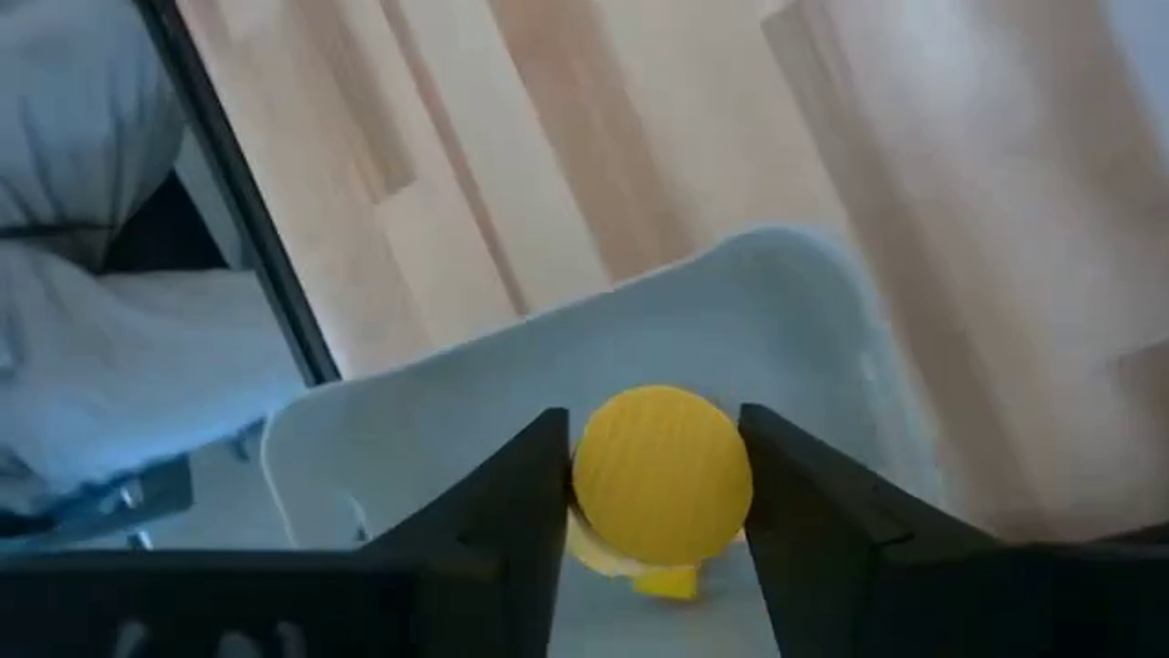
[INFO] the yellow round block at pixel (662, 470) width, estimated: 27 mm.
